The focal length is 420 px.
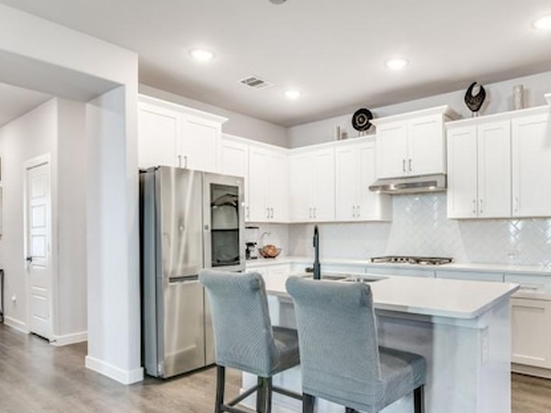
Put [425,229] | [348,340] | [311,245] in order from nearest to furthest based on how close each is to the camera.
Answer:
[348,340] < [425,229] < [311,245]

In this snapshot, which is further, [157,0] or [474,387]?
[157,0]

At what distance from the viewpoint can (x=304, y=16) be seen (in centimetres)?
308

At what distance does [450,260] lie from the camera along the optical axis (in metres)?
4.24

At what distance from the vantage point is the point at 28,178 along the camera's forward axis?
229 inches

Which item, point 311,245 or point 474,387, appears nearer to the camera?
point 474,387

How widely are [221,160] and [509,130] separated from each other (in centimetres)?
291

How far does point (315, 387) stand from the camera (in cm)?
191

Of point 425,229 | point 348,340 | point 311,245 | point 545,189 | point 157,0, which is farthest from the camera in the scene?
point 311,245

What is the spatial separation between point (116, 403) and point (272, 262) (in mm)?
2376

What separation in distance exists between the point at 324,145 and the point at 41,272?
12.3 ft

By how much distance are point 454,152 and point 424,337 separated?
2.59 metres

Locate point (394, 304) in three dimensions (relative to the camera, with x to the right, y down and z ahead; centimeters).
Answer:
(57, 47, 191)

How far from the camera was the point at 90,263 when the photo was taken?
4.13m

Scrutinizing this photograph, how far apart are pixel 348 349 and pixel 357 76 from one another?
3.10 metres

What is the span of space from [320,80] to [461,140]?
153 centimetres

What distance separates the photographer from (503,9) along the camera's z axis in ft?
9.29

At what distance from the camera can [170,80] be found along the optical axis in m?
4.44

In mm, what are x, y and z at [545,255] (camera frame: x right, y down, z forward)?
(2558, 464, 3715)

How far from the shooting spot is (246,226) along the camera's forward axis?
5526 mm

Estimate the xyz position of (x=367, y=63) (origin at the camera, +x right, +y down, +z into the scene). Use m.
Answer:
(0.84, -1.29, 3.85)

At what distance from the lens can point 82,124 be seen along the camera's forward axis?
5378 mm

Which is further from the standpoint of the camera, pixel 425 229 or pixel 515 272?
pixel 425 229
